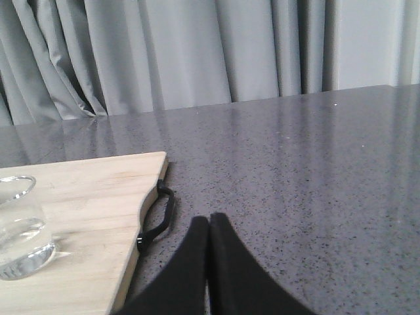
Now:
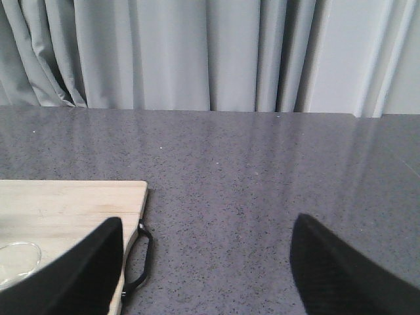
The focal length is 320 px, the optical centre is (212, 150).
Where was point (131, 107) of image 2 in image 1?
[151, 110]
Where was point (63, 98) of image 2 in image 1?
[84, 108]
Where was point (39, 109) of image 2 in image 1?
[61, 122]
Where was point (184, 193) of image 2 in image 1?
[208, 161]
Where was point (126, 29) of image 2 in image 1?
[139, 30]
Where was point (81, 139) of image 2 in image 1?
[100, 136]
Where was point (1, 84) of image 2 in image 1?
[24, 101]
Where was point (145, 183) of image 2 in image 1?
[164, 153]
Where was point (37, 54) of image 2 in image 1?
[55, 64]
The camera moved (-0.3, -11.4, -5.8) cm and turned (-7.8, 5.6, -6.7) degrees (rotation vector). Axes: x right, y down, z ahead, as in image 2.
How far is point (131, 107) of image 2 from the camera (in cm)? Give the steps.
In image 1: (151, 110)
Lens distortion: small
Without the rotation = (151, 110) rotated by (7.8, -5.6, 6.7) degrees = (124, 54)
Shift in y = 54 − 107 = -53 px
Pixels from centre = 54 − 150 = -96 px
Depth = (focal length × move down − pixels from centre × move ahead) ÷ shift = (320 × (-11.4) − (-96) × (-5.8)) ÷ (-53) = (-3648 − 556.8) ÷ (-53) = -4204.8 ÷ (-53) = 79.3 cm
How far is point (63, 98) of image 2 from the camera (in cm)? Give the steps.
In image 1: (84, 108)
Lens distortion: small
Without the rotation = (84, 108) rotated by (7.8, -5.6, 6.7) degrees = (50, 42)
Shift in y = 42 − 98 = -56 px
Pixels from centre = 42 − 150 = -108 px
Depth = (focal length × move down − pixels from centre × move ahead) ÷ shift = (320 × (-11.4) − (-108) × (-5.8)) ÷ (-56) = (-3648 − 626.4) ÷ (-56) = -4274.4 ÷ (-56) = 76.3 cm
